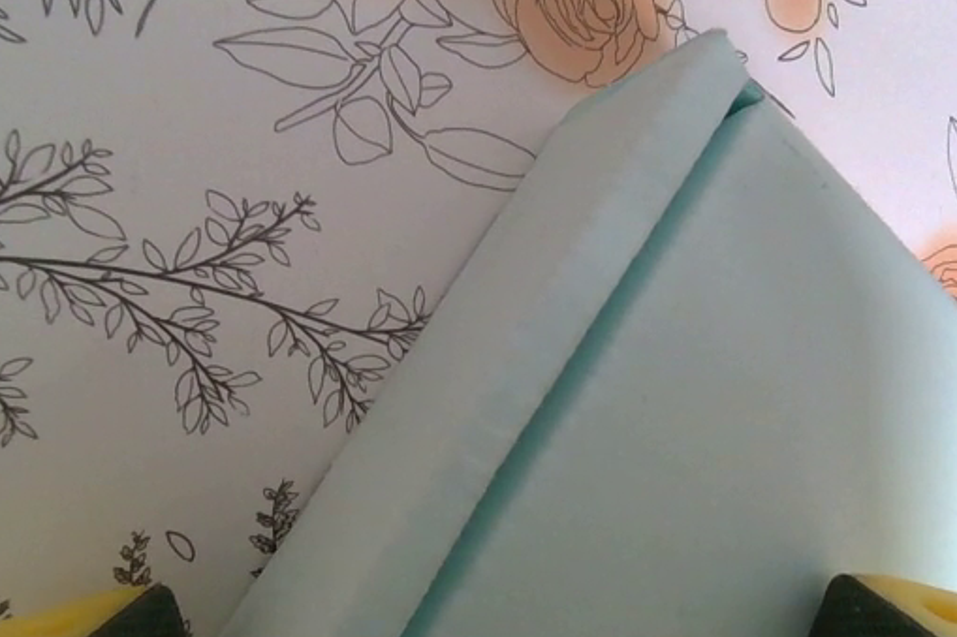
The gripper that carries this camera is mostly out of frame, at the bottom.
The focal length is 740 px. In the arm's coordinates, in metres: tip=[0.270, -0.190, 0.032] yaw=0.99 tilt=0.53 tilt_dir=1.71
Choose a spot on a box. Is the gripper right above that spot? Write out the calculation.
Box: at (721, 425)
Where the gripper would land: (496, 618)
Error right in the picture ≈ 0.022 m
Error up in the picture ≈ 0.026 m
Picture right, in the arm's axes = (cos(yaw), sin(yaw)) = (cos(0.99), sin(0.99)) = (0.549, 0.836)
Picture up, in the arm's axes = (-sin(yaw), cos(yaw)) = (-0.836, 0.549)
Move = error right × picture right + error up × picture up = 0.022 × (0.549, 0.836) + 0.026 × (-0.836, 0.549) = (-0.010, 0.033) m
Goal = tip + move = (0.270, -0.190) + (-0.010, 0.033) = (0.260, -0.157) m
Length of the move = √((-0.010)² + 0.033²) = 0.034 m
Lined up (within 0.02 m)? 0.034 ≥ 0.02, so no
